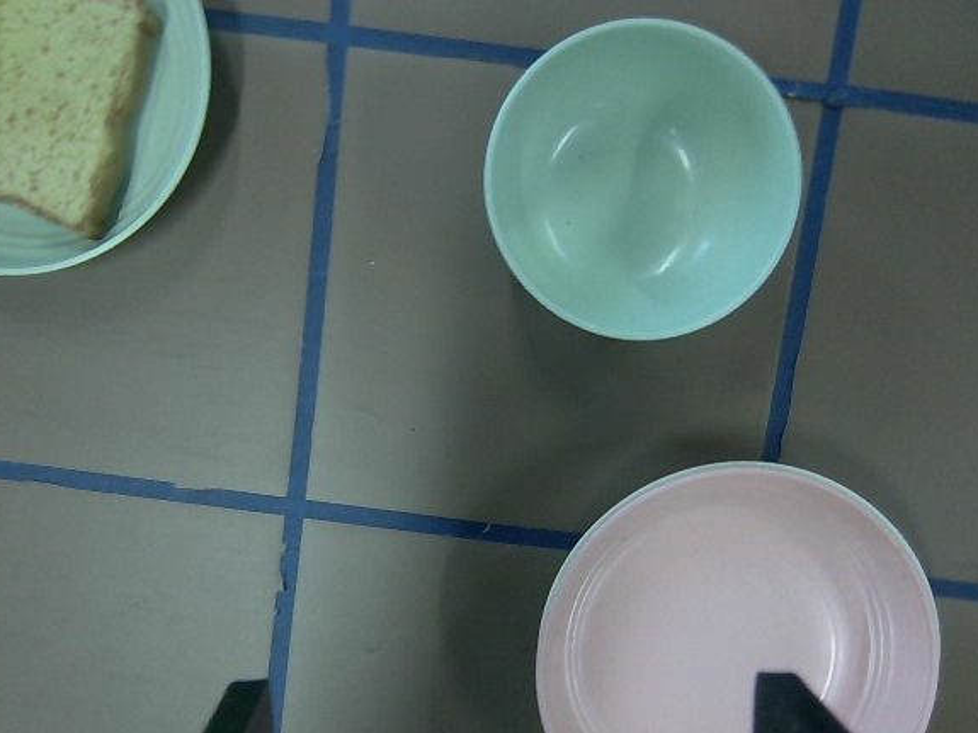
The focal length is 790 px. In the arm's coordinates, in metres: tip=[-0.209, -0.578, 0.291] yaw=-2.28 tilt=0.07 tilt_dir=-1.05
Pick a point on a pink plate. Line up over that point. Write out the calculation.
Pink plate: at (732, 570)
Where the gripper would land: (462, 498)
Error right in the image ≈ 0.140 m
Error up in the image ≈ -0.040 m
Image right, in the arm's axes = (cos(yaw), sin(yaw)) = (cos(-2.28), sin(-2.28)) = (-0.651, -0.759)
Image up, in the arm's axes = (-sin(yaw), cos(yaw)) = (0.759, -0.651)
Move = error right × image right + error up × image up = 0.140 × (-0.651, -0.759) + (-0.040) × (0.759, -0.651) = (-0.122, -0.080) m
New position = tip + move = (-0.209, -0.578) + (-0.122, -0.080) = (-0.331, -0.658) m
Length of the move = √((-0.122)² + (-0.080)²) = 0.146 m
Lined up to begin with (within 0.02 m)? 0.146 ≥ 0.02, so no
